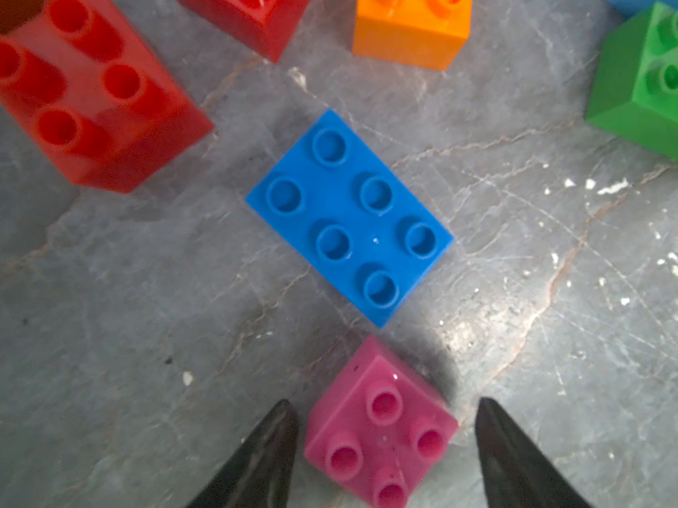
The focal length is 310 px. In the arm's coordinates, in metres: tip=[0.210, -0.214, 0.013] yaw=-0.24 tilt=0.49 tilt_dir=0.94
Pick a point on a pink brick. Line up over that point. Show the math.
Pink brick: pixel (379, 438)
Where the gripper would land: (383, 410)
Offset right in the image ≈ -0.004 m
Offset up in the image ≈ 0.000 m
Image right, in the arm's axes = (cos(yaw), sin(yaw)) = (cos(-0.24), sin(-0.24)) = (0.971, -0.238)
Image up, in the arm's axes = (-sin(yaw), cos(yaw)) = (0.238, 0.971)
Move = offset right * image right + offset up * image up = -0.004 * (0.971, -0.238) + 0.000 * (0.238, 0.971) = (-0.004, 0.001) m
New position = tip + move = (0.210, -0.214) + (-0.004, 0.001) = (0.206, -0.213) m
Distance to move = sqrt((-0.004)^2 + 0.001^2) = 0.004 m
Lined up already (within 0.02 m)? 0.004 < 0.02, so yes
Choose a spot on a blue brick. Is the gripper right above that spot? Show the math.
Blue brick: pixel (351, 218)
Where the gripper would land: (383, 410)
Offset right in the image ≈ -0.011 m
Offset up in the image ≈ 0.056 m
Image right, in the arm's axes = (cos(yaw), sin(yaw)) = (cos(-0.24), sin(-0.24)) = (0.971, -0.238)
Image up, in the arm's axes = (-sin(yaw), cos(yaw)) = (0.238, 0.971)
Move = offset right * image right + offset up * image up = -0.011 * (0.971, -0.238) + 0.056 * (0.238, 0.971) = (0.003, 0.057) m
New position = tip + move = (0.210, -0.214) + (0.003, 0.057) = (0.213, -0.157) m
Distance to move = sqrt(0.003^2 + 0.057^2) = 0.057 m
Lined up (within 0.02 m)? 0.057 >= 0.02, so no
